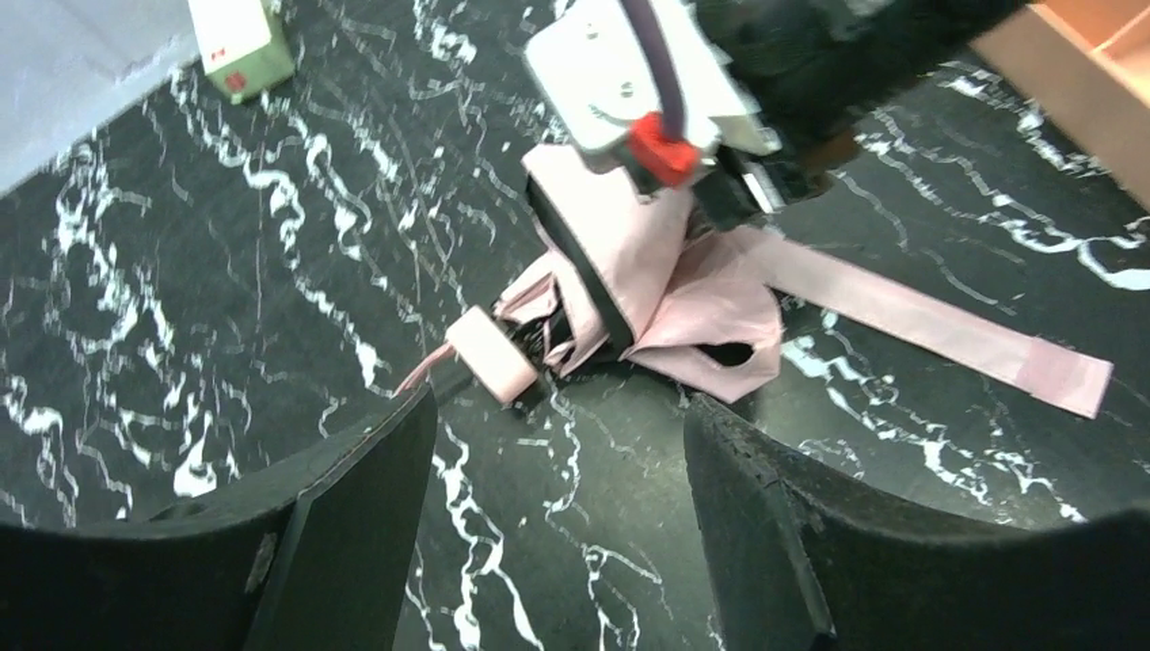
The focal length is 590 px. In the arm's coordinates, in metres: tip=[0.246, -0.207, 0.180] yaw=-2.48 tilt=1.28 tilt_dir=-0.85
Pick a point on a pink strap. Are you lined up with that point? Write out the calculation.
Pink strap: pixel (1063, 376)
Spot straight below the gripper: (619, 491)
Error right in the picture ≈ 0.216 m
Error up in the picture ≈ 0.048 m
Picture right, in the arm's axes = (cos(yaw), sin(yaw)) = (cos(-2.48), sin(-2.48)) = (-0.789, -0.614)
Picture up, in the arm's axes = (-sin(yaw), cos(yaw)) = (0.614, -0.789)
Move = error right × picture right + error up × picture up = 0.216 × (-0.789, -0.614) + 0.048 × (0.614, -0.789) = (-0.141, -0.170) m
Target = tip + move = (0.246, -0.207) + (-0.141, -0.170) = (0.105, -0.377) m
Length of the move = √((-0.141)² + (-0.170)²) = 0.221 m
Lined up (within 0.02 m)? 0.221 ≥ 0.02, so no
